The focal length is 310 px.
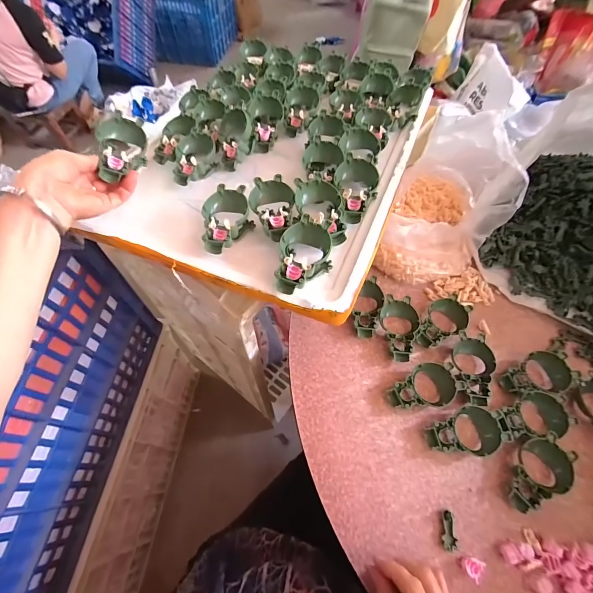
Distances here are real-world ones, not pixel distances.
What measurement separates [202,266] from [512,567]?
503mm

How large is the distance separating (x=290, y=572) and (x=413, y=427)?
0.236 m

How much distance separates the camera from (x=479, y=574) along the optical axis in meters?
0.338

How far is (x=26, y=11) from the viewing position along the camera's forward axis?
4.557ft

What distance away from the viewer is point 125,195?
40.9 centimetres

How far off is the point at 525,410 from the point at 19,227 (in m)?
0.670

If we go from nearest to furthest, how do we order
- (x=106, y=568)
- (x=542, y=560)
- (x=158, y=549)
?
(x=542, y=560), (x=106, y=568), (x=158, y=549)

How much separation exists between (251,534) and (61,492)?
0.346 meters

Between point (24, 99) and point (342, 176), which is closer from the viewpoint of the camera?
point (342, 176)

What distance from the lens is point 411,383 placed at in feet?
1.429

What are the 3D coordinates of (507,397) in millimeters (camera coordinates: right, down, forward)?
(307, 148, 447)

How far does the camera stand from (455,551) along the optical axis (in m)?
0.355

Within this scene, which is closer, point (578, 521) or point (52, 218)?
point (52, 218)

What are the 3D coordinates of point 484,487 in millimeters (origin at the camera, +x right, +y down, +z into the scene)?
(238, 242, 389)

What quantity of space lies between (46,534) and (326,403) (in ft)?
1.711

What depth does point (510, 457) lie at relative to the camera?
0.411 metres

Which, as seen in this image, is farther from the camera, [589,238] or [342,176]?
[589,238]

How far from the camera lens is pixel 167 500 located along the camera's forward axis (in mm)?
1013

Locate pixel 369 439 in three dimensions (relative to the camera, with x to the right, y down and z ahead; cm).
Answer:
(9.8, 19.2, 41.1)

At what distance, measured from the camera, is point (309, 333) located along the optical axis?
48.0 centimetres

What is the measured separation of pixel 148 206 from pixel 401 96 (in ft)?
1.565

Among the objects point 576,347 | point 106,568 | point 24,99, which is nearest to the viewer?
point 576,347

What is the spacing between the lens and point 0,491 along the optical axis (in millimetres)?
416
